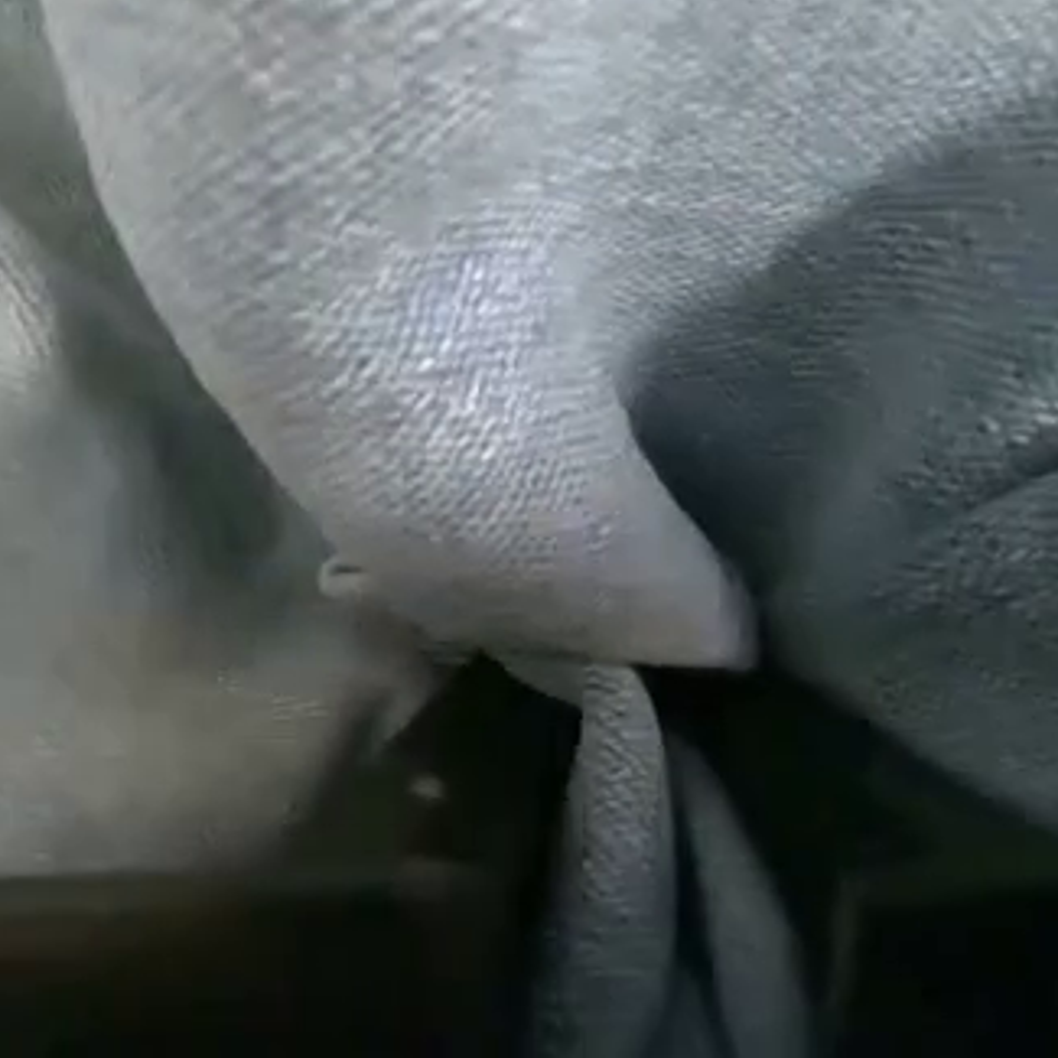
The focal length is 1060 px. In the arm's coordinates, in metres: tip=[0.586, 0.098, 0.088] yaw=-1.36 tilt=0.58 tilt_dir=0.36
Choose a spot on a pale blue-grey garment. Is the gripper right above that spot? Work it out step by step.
Pale blue-grey garment: at (610, 740)
Spot straight below the gripper: (627, 652)
Offset right in the picture ~ -0.002 m
Offset up in the picture ~ -0.008 m
Picture right, in the arm's axes = (cos(yaw), sin(yaw)) = (cos(-1.36), sin(-1.36)) = (0.209, -0.978)
Picture up, in the arm's axes = (-sin(yaw), cos(yaw)) = (0.978, 0.209)
Move = offset right * picture right + offset up * picture up = -0.002 * (0.209, -0.978) + (-0.008) * (0.978, 0.209) = (-0.008, 0.000) m
Goal = tip + move = (0.586, 0.098) + (-0.008, 0.000) = (0.578, 0.098) m
Distance to move = sqrt((-0.008)**2 + 0.000**2) = 0.008 m
Lined up (within 0.02 m)? 0.008 < 0.02, so yes
